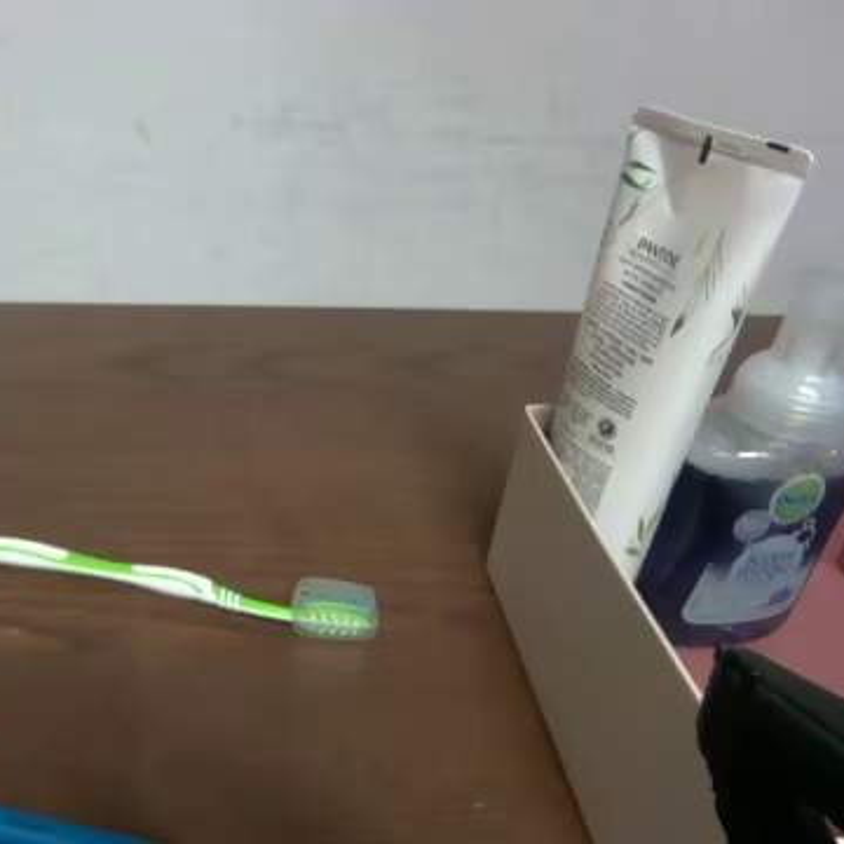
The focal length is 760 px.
To tow the white tube further from the centre of the photo, which side of it should the rope be tied to, right or left?
[a] left
[b] right
b
Should an alarm that triggers when the bottle at (779, 455) is left of the gripper in the camera view stay silent?
[a] no
[b] yes
b
In pixel coordinates where y counts downward from the top row, which of the bottle at (779, 455) or the white tube has the larger y value?
[a] the bottle
[b] the white tube
a
